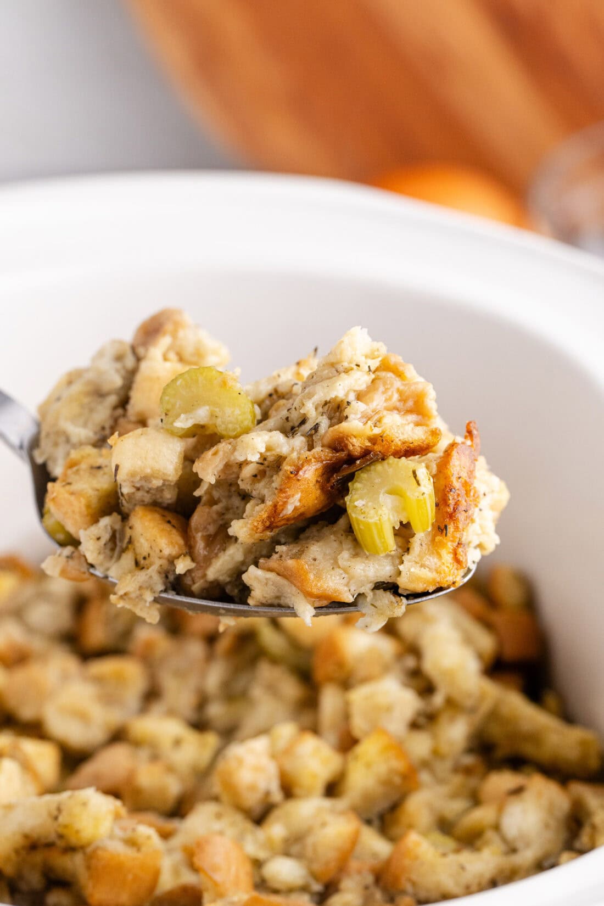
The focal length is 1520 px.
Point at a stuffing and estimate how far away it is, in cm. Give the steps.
Location: (255, 476)
Opposite edges: (38, 454), (505, 501)
Apparent size = sqrt((505 - 38)**2 + (501 - 454)**2) = 469 px
Real size ~ 8.9 cm
Distance = focal length * real size / apparent size = 1520 * 8.9 / 469 = 28.8 cm
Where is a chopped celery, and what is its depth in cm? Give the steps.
Location: (206, 404)
Opposite edges: (160, 398), (255, 411)
Apparent size = sqrt((255 - 160)**2 + (411 - 398)**2) = 96 px
Real size ~ 1.8 cm
Distance = focal length * real size / apparent size = 1520 * 1.8 / 96 = 28.5 cm
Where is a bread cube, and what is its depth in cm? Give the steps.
Location: (174, 743)
Opposite edges: (129, 722), (212, 759)
Apparent size = sqrt((212 - 129)**2 + (759 - 722)**2) = 91 px
Real size ~ 2.2 cm
Distance = focal length * real size / apparent size = 1520 * 2.2 / 91 = 36.7 cm
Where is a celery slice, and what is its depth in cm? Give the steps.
Location: (389, 502)
Opposite edges: (356, 537), (425, 465)
Apparent size = sqrt((425 - 356)**2 + (537 - 465)**2) = 100 px
Real size ~ 1.8 cm
Distance = focal length * real size / apparent size = 1520 * 1.8 / 100 = 27.4 cm
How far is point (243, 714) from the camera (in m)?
0.374
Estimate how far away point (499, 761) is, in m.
0.362
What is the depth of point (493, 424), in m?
0.385
